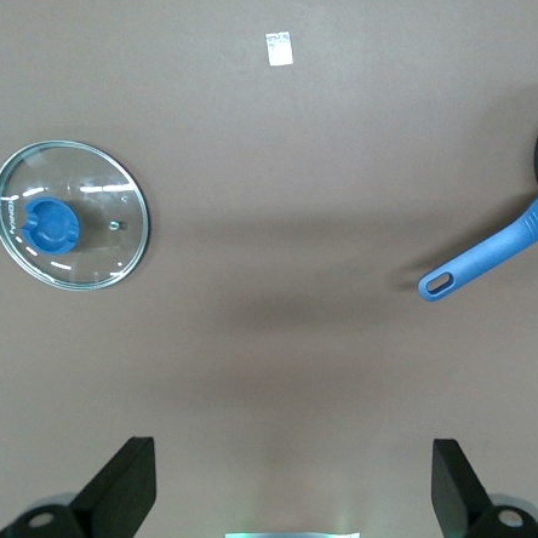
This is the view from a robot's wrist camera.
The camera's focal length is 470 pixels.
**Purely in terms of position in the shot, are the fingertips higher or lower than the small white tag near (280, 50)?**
lower

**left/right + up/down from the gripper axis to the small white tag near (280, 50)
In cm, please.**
left 3.8 cm / up 26.0 cm

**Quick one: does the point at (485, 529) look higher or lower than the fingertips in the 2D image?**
lower

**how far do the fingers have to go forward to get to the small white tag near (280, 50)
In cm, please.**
34.4 cm

